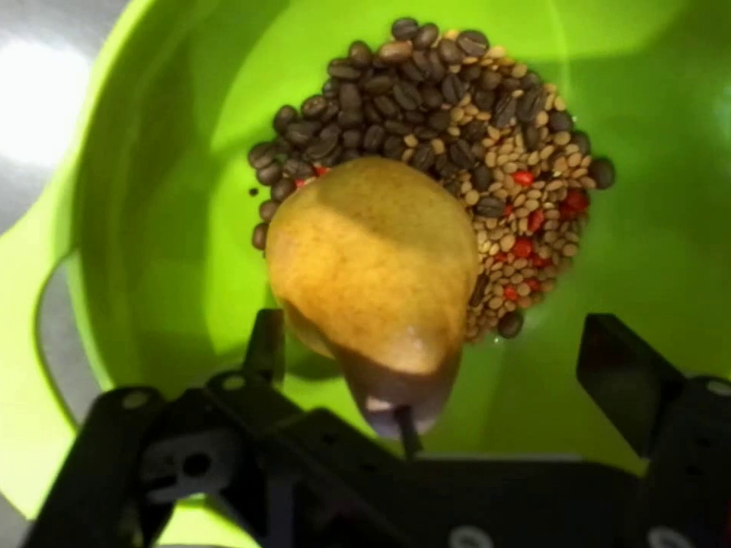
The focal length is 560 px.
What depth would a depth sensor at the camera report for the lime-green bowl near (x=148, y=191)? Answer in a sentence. The estimated depth of the lime-green bowl near (x=148, y=191) from the camera is 16.2 cm.
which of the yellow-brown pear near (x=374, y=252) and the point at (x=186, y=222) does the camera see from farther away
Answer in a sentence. Checking the yellow-brown pear near (x=374, y=252) against the point at (x=186, y=222), the farther from the camera turns out to be the point at (x=186, y=222).
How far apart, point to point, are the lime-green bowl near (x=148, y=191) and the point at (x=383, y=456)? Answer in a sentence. The vector from the lime-green bowl near (x=148, y=191) to the point at (x=383, y=456) has a length of 11.3 cm.
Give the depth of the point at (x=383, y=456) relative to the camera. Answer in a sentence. The point at (x=383, y=456) is at a depth of 8.8 cm.
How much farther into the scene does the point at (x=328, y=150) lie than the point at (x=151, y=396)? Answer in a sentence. With the point at (x=151, y=396) set to zero depth, the point at (x=328, y=150) sits at 8.9 cm.
